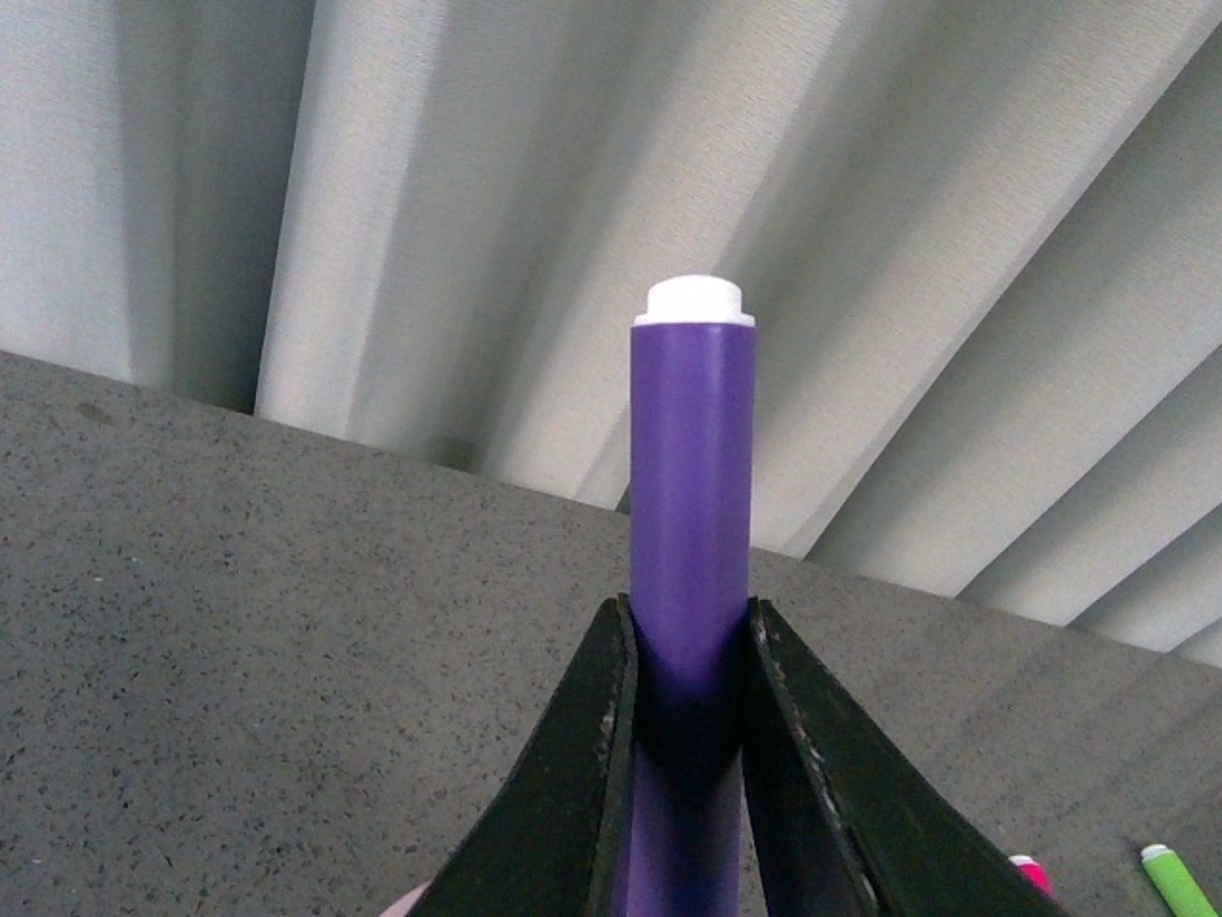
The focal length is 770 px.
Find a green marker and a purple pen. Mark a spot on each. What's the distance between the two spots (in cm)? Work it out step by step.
Green marker: at (1173, 879), depth ≈ 38.4 cm
Purple pen: at (694, 342), depth ≈ 8.8 cm
Offset in the image plane ≈ 35.4 cm
Depth offset = 38.4 - 8.8 = 29.6 cm
Total distance = sqrt(offset in the image plane^2 + depth offset^2) = sqrt(35.4^2 + 29.6^2) = 46.1 cm
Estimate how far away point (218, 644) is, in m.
0.271
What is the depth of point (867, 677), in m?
0.417
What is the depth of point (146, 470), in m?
0.317
